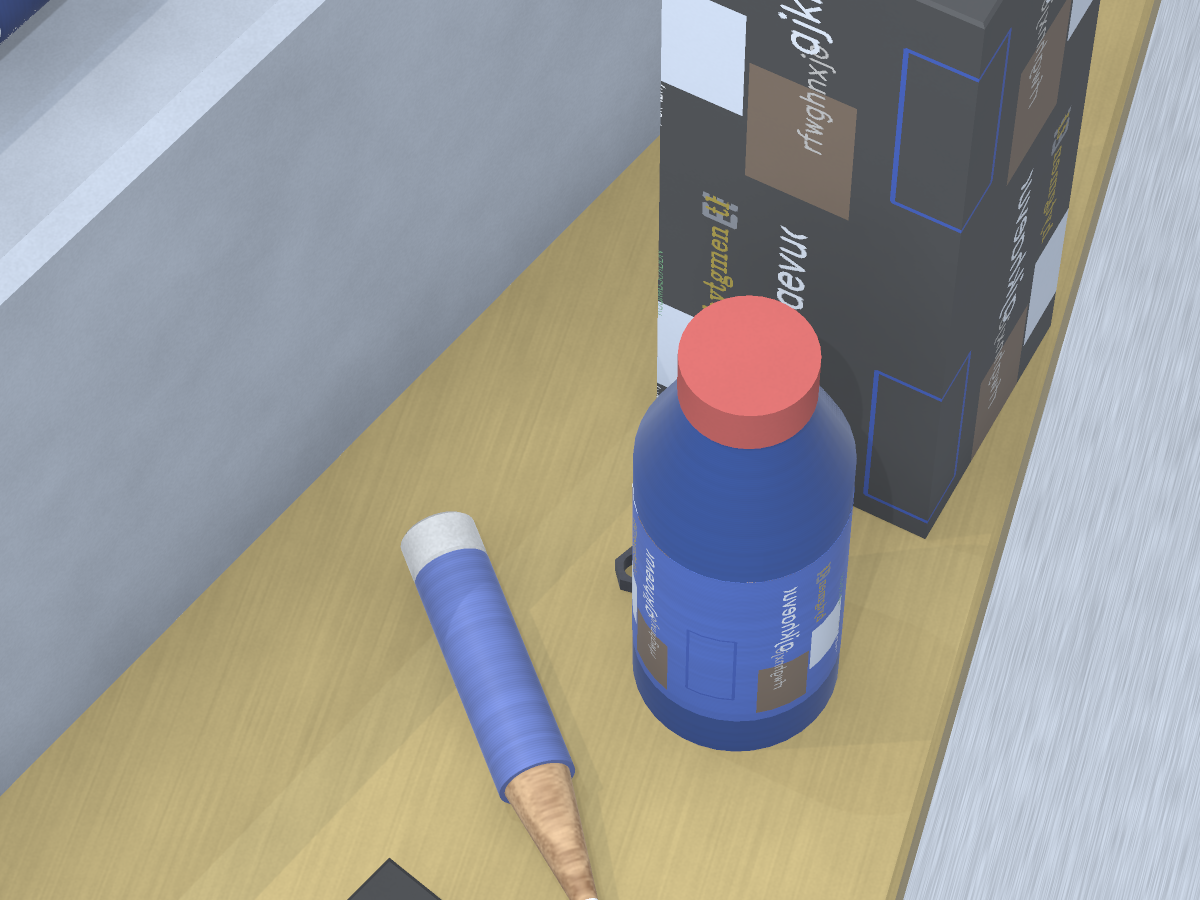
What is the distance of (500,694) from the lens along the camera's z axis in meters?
1.004

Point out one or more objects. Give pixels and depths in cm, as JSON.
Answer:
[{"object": "bottle", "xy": [741, 531], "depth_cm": 93.5}]

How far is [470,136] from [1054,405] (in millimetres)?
952

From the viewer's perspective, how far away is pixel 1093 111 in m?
1.112

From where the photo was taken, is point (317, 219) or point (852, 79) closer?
point (852, 79)

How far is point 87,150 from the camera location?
1.103 meters

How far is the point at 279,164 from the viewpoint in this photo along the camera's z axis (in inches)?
37.16

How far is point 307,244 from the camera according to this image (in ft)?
3.207

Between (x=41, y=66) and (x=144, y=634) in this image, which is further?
(x=41, y=66)

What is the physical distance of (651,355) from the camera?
1.074 metres

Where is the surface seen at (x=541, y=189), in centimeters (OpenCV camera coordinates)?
(-1.4, -6.3, 106.7)

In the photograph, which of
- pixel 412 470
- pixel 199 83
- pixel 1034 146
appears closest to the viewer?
pixel 199 83

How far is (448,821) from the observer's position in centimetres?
100.7

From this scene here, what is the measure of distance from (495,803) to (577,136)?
168 mm

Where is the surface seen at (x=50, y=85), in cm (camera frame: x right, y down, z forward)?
(-13.9, -9.2, 111.3)

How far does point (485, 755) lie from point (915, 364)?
13.3cm

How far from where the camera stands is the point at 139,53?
111.9cm

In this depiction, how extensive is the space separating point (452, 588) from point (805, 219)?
5.04 inches
